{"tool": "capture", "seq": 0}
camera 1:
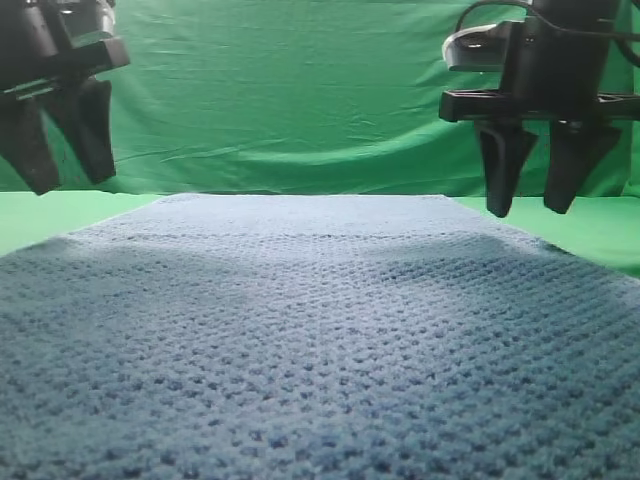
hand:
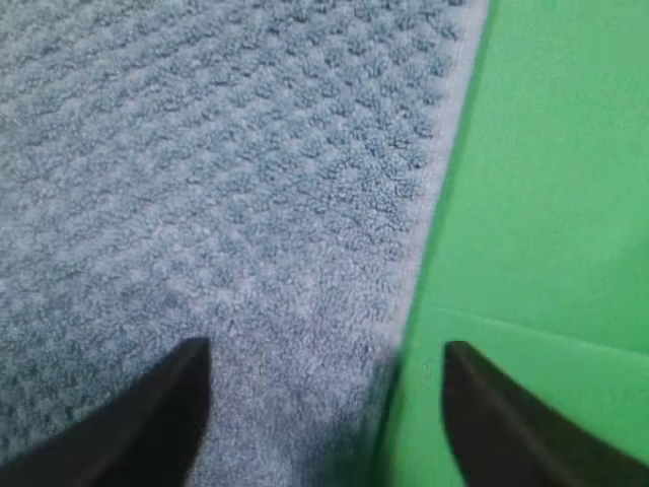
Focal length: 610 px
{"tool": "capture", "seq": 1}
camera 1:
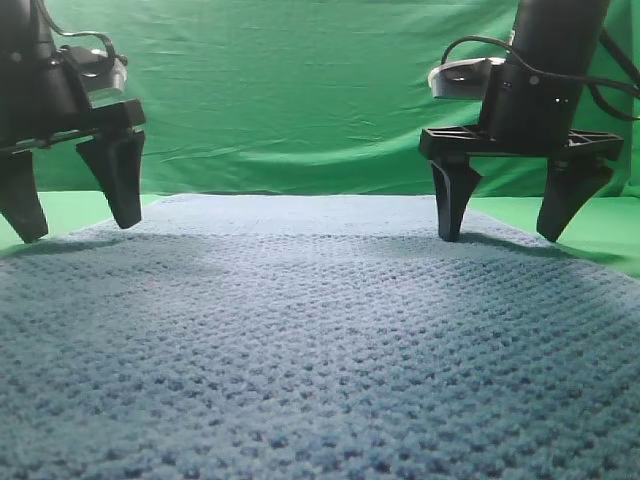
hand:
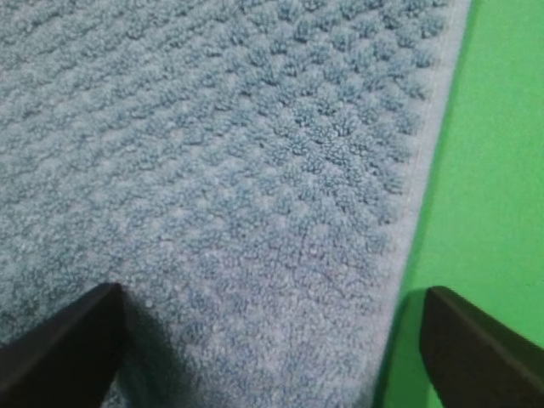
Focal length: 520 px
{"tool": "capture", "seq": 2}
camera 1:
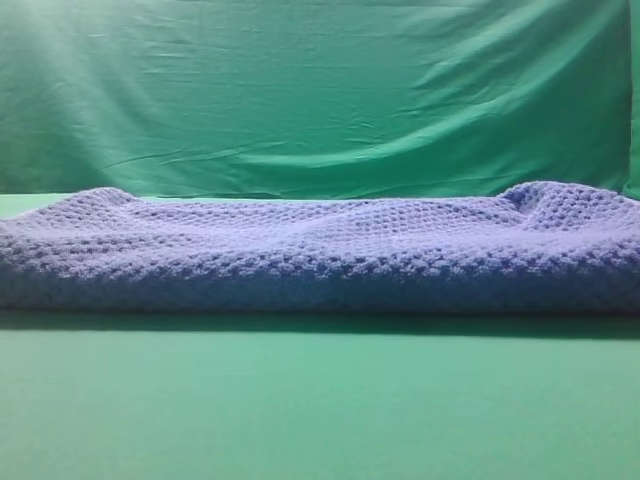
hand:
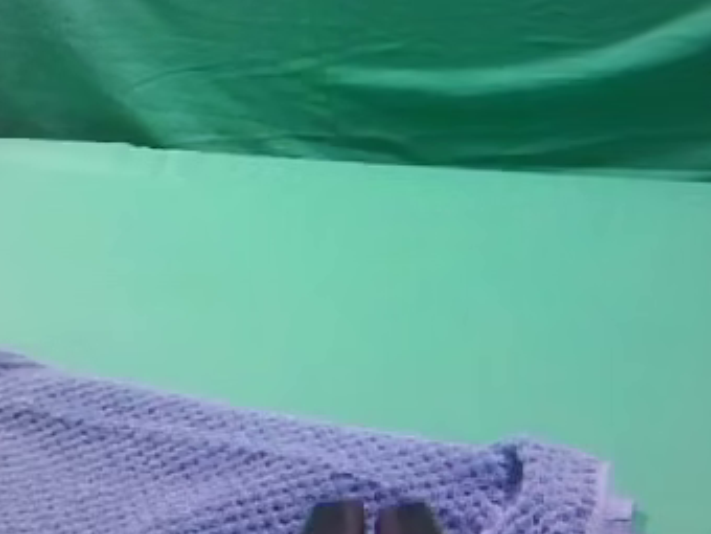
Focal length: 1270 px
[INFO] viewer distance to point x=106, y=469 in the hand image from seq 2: 59.0 cm
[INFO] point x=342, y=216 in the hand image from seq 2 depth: 89.5 cm
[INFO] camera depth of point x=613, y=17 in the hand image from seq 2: 90.2 cm
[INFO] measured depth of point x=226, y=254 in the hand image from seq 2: 86.2 cm
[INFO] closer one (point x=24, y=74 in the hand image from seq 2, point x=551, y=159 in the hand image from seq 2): Point x=551, y=159 in the hand image from seq 2
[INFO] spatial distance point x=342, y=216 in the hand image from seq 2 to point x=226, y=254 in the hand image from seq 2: 8.8 cm
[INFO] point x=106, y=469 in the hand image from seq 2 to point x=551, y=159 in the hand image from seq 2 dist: 49.5 cm
